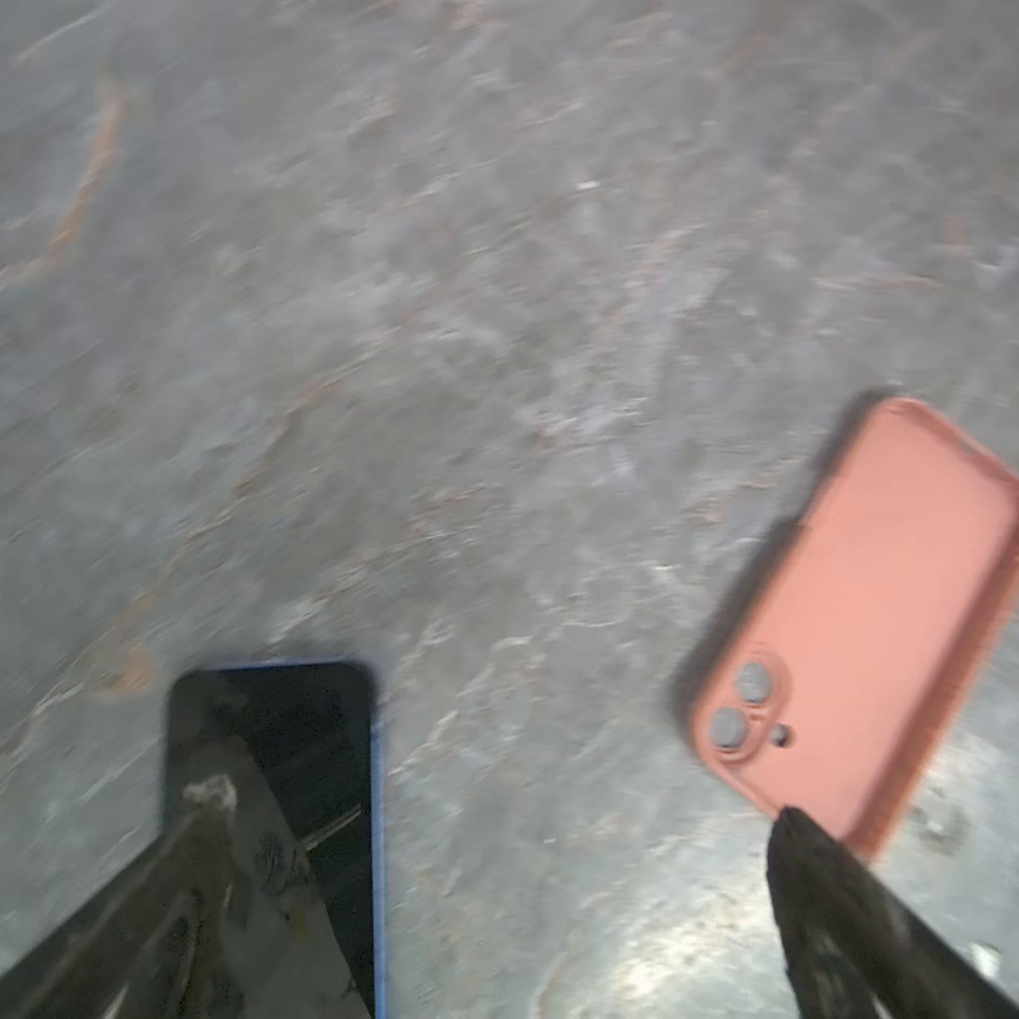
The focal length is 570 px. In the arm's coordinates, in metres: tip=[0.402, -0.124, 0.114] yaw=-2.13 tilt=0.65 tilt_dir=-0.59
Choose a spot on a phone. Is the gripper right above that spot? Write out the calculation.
Phone: at (275, 727)
Spot straight below the gripper: (488, 716)
Gap right in the picture ≈ -0.072 m
Gap up in the picture ≈ -0.002 m
Picture right, in the arm's axes = (cos(yaw), sin(yaw)) = (cos(-2.13), sin(-2.13)) = (-0.531, -0.848)
Picture up, in the arm's axes = (-sin(yaw), cos(yaw)) = (0.848, -0.531)
Move = gap right × picture right + gap up × picture up = -0.072 × (-0.531, -0.848) + (-0.002) × (0.848, -0.531) = (0.037, 0.062) m
Goal = tip + move = (0.402, -0.124) + (0.037, 0.062) = (0.439, -0.062) m
Length of the move = √(0.037² + 0.062²) = 0.072 m
Lined up (within 0.02 m)? 0.072 ≥ 0.02, so no
